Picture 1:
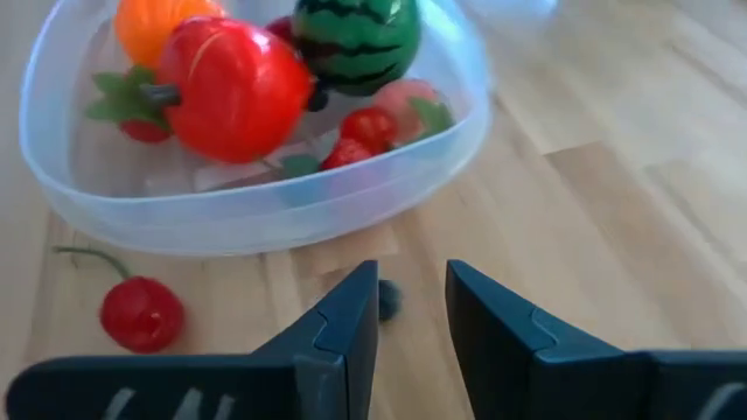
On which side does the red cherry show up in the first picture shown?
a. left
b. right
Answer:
a
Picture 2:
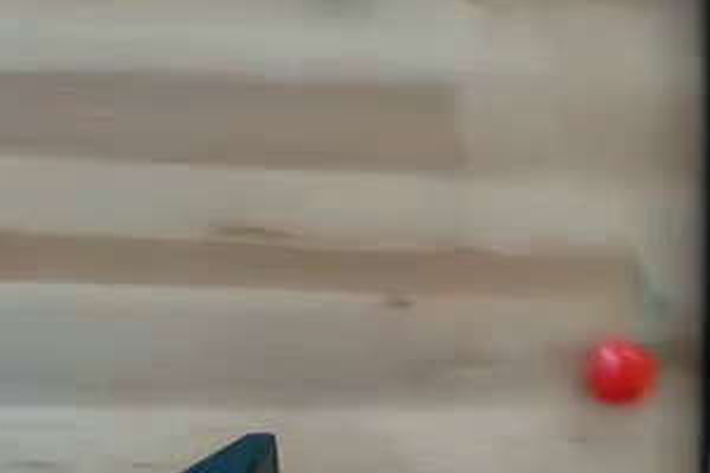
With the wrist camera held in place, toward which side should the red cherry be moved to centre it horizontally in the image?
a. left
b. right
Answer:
a
